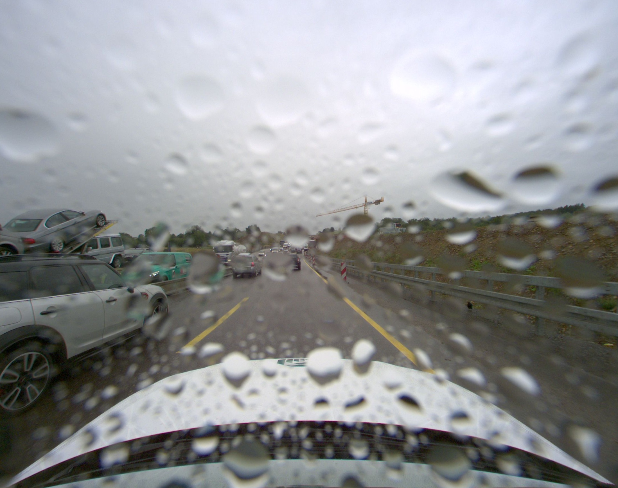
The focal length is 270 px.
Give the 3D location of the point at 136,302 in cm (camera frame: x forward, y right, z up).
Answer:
(451, -297, -100)

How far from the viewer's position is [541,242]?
1435 centimetres

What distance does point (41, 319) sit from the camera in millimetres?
2787

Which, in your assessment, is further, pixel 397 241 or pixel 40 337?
pixel 397 241

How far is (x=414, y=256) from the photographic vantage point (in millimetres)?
26080

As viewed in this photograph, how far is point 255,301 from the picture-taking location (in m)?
9.00

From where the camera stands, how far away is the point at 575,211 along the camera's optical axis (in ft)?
53.3

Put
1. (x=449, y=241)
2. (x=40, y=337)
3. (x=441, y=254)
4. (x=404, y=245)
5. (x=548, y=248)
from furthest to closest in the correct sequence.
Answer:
(x=404, y=245)
(x=449, y=241)
(x=441, y=254)
(x=548, y=248)
(x=40, y=337)

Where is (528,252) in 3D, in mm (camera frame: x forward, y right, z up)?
(12383, 9514, -403)

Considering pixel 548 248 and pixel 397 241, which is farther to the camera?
pixel 397 241

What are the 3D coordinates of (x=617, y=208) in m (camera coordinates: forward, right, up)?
(15.22, 16.10, 1.79)

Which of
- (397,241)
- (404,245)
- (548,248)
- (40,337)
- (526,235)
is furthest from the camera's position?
(397,241)

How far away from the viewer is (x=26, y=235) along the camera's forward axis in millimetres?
9034

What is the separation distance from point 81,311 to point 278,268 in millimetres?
27420

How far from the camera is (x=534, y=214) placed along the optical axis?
1836cm

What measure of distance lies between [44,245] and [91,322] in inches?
383

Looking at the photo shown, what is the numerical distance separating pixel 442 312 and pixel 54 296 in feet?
26.3

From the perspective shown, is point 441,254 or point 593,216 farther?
point 441,254

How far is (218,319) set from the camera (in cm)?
641

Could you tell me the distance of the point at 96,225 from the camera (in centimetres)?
1250

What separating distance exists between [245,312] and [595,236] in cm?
1467

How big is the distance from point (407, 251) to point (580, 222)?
15.5 meters

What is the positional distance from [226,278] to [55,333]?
16.0m
